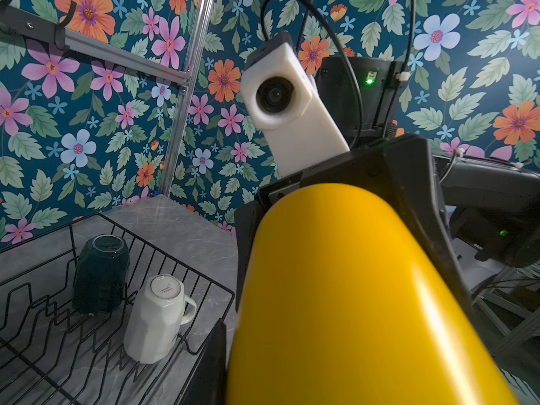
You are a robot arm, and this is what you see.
Q1. Which side edge of the image, left or right, would the white mug reach first if pushed sideways along the shortest route out?
Options: left | right
A1. left

Q2. Which way should I slide the picture under the crop box to centre the white mug, left or right?
Options: right | left
A2. right

